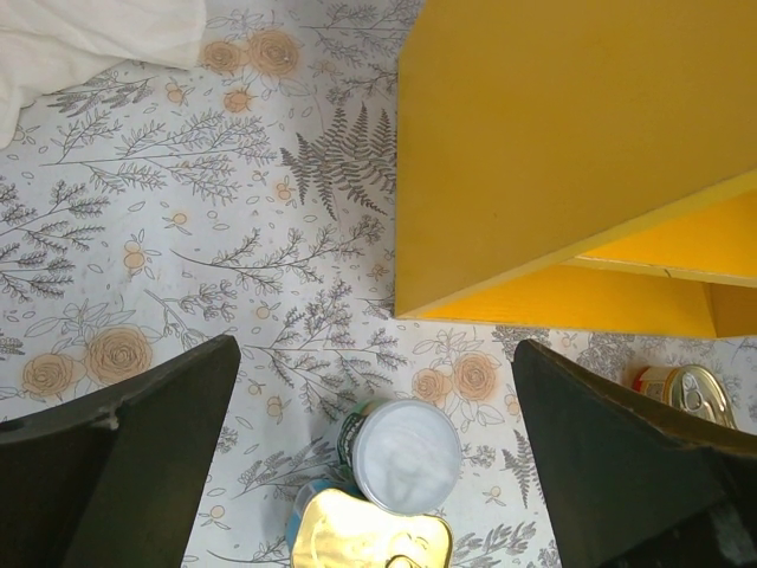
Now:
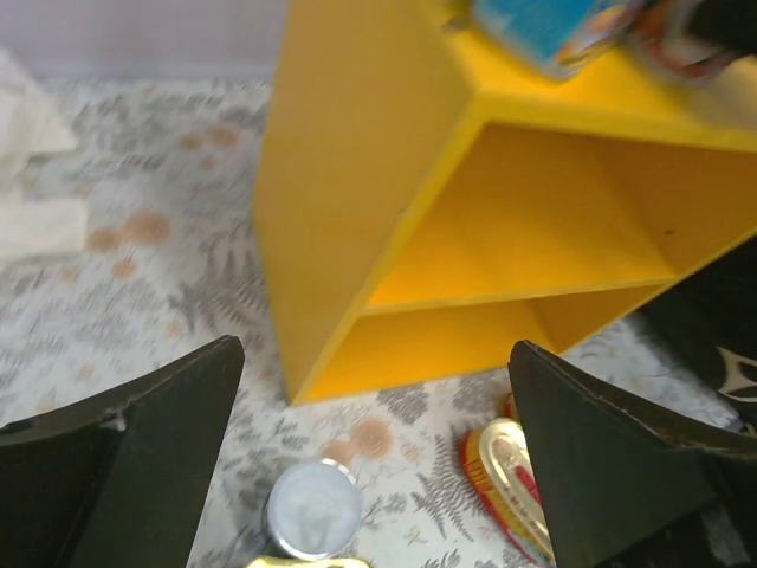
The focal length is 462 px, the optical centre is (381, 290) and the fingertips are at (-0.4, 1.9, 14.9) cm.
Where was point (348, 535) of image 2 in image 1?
[436, 496]
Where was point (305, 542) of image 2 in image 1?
[389, 492]
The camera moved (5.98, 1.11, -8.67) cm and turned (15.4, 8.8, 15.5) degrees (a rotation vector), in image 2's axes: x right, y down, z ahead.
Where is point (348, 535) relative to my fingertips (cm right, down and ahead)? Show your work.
Match in image 1: (436, 496)
Lens distortion: small
Corrected for the turn = (436, 496) rotated by (-15.4, -8.8, -15.5) degrees = (448, 645)
Disparity in y = 645 - 535 = 110 px
Pixels from centre = 645 - 290 = 355 px
Depth = (focal length * move down - pixels from centre * move ahead) / disparity = (462 * 1.11 - 355 * (-8.67)) / 110 = (512.82 - (-3077.85)) / 110 = 3590.67 / 110 = 32.6 cm
Right of the camera ~ -2.4 cm
Down from the camera ~ 17.5 cm
From the fingertips = (right, down, depth) - fingertips = (-2.4, 17.5, 32.6) - (-0.4, 1.9, 14.9) = (-2.0, 15.6, 17.7) cm
Between the fingers? no
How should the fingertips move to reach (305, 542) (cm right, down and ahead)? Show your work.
Match in image 1: (389, 492)
Lens distortion: small
Corrected for the turn = (389, 492) rotated by (-15.4, -8.8, -15.5) degrees = (396, 661)
Disparity in y = 661 - 542 = 119 px
Pixels from centre = 661 - 290 = 371 px
Depth = (focal length * move down - pixels from centre * move ahead) / disparity = (462 * 1.11 - 371 * (-8.67)) / 119 = (512.82 - (-3216.57)) / 119 = 3729.39 / 119 = 31.3 cm
Right of the camera ~ -5.2 cm
Down from the camera ~ 17.3 cm
From the fingertips = (right, down, depth) - fingertips = (-5.2, 17.3, 31.3) - (-0.4, 1.9, 14.9) = (-4.8, 15.4, 16.4) cm
Between the fingers? no
